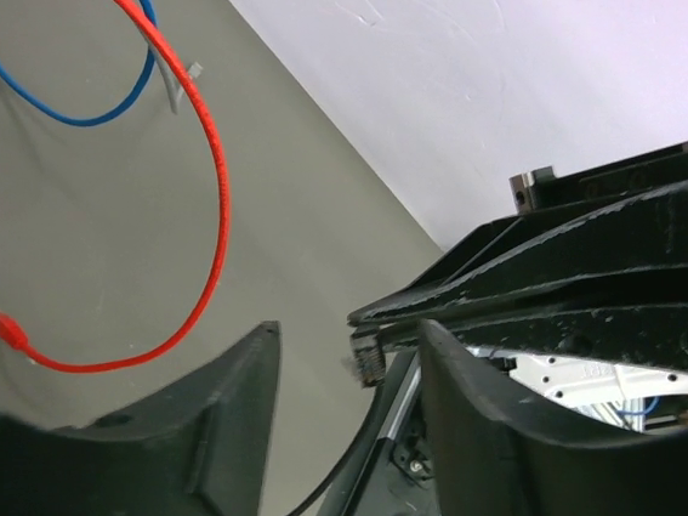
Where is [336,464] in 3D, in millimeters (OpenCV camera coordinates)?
(-8, 229, 518)

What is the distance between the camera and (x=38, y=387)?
0.37 meters

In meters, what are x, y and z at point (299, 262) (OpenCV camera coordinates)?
(-0.056, 0.006, 0.591)

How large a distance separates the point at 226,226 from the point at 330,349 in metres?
0.32

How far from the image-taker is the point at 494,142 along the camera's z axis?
70.1 centimetres

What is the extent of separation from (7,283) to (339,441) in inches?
14.18

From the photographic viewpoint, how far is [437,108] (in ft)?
2.32

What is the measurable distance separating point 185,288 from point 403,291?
35.3cm

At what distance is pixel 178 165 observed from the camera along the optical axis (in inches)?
20.90

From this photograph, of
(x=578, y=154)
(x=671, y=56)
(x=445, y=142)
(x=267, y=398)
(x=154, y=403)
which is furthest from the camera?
(x=445, y=142)

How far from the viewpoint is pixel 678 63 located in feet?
1.81

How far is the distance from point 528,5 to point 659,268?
0.56 m

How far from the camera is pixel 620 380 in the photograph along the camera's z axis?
19.03 inches

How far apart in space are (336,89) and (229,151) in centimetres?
24.7

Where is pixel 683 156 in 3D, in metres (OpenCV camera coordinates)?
(0.094, -0.028, 0.130)

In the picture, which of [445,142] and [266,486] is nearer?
[266,486]

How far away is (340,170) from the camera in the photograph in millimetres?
706

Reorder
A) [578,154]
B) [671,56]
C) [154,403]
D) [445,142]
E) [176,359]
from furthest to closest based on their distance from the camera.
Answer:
[445,142], [578,154], [671,56], [176,359], [154,403]

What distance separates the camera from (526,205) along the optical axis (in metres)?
0.20

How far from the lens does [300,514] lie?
1.535 ft

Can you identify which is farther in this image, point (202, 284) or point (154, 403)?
point (202, 284)

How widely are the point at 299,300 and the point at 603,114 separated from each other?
461 mm

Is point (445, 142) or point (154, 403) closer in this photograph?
point (154, 403)
